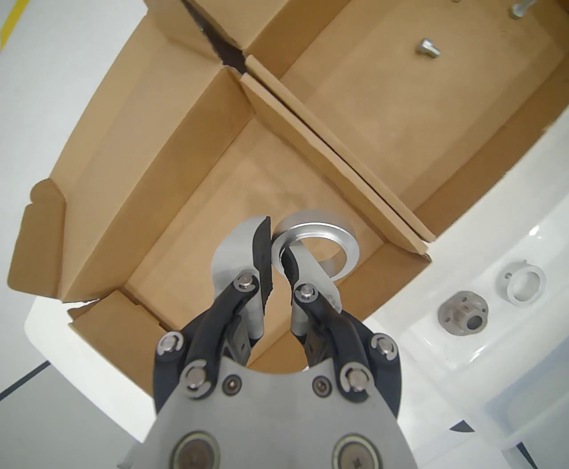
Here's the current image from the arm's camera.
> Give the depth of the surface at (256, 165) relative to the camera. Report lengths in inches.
Roughly 9.3 in.
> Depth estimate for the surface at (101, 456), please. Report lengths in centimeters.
Roughly 41.3 cm.
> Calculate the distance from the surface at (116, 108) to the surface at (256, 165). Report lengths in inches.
Roughly 9.7 in.
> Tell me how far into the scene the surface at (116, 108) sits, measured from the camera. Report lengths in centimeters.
Roughly 29.6 cm.
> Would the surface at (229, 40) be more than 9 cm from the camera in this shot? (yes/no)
Yes.
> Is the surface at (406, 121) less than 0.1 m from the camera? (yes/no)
No.
